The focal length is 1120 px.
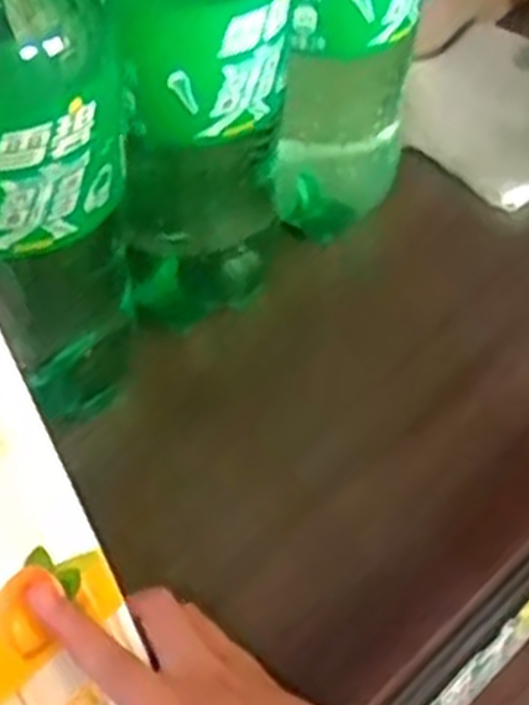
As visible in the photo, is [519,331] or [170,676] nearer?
[170,676]

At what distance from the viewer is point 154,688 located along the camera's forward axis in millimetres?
449

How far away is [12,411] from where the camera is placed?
0.41m

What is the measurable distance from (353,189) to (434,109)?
0.13 metres

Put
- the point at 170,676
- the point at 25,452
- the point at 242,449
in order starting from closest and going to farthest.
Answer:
the point at 25,452
the point at 170,676
the point at 242,449

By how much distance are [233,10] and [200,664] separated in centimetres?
28.4

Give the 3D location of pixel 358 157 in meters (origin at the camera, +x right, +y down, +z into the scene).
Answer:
(0.055, -0.115, 0.659)

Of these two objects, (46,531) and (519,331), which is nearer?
(46,531)

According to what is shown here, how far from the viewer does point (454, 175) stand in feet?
2.48

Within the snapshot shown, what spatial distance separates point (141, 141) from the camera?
0.53 meters

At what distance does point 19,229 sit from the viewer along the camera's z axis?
0.47 meters

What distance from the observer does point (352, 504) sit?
2.045 feet

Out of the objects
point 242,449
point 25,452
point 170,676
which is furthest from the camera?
point 242,449

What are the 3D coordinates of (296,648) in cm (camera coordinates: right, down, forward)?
(1.5, 14.5, 55.4)

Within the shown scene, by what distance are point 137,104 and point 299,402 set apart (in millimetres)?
211

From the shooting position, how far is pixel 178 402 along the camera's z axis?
24.64 inches

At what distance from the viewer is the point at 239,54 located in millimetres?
498

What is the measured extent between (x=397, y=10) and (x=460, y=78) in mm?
216

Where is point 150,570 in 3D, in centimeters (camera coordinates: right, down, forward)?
(-5.9, 11.2, 57.6)

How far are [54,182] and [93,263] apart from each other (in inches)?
3.21

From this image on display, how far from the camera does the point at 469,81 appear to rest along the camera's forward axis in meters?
0.78

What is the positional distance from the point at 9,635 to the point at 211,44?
0.26 metres
